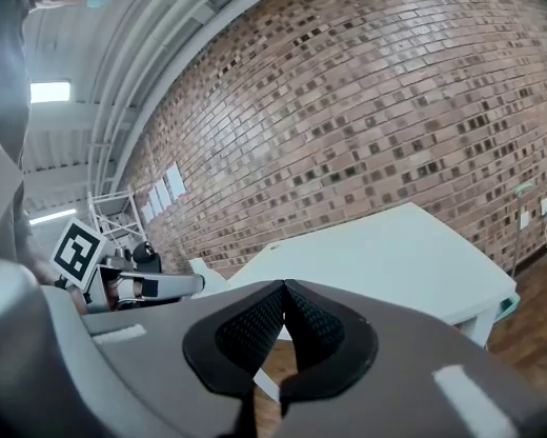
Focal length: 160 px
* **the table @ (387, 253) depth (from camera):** 0.368 m
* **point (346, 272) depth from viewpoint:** 0.395 m
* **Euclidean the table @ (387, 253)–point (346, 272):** 0.124 m
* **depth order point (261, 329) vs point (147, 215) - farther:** point (147, 215)
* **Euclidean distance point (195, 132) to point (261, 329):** 1.336 m
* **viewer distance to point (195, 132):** 1.042 m
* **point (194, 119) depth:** 1.020 m
